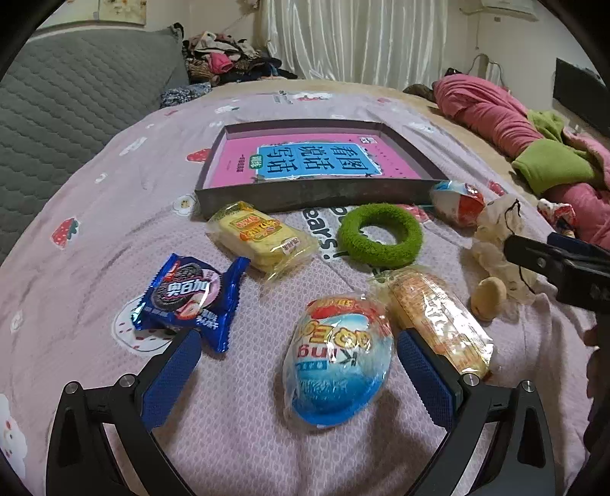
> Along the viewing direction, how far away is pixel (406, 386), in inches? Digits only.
4.5
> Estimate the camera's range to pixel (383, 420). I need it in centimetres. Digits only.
10.1
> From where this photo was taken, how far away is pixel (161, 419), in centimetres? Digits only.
6.0
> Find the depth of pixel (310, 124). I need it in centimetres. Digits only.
38.5
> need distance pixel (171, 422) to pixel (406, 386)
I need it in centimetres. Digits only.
14.0
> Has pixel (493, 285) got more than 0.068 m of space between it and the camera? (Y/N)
Y.
